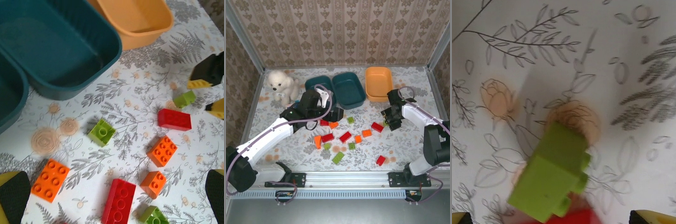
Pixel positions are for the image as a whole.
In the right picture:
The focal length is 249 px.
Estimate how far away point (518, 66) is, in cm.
11.3
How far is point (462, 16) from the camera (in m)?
0.109
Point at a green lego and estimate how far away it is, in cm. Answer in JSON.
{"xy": [549, 173], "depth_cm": 9.6}
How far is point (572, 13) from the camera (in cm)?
9.8
